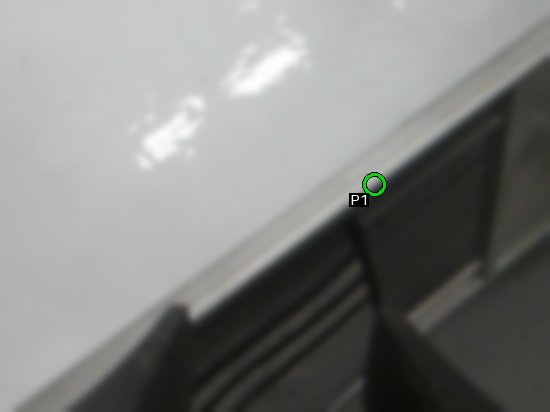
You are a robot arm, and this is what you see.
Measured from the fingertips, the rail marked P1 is 20 cm away.
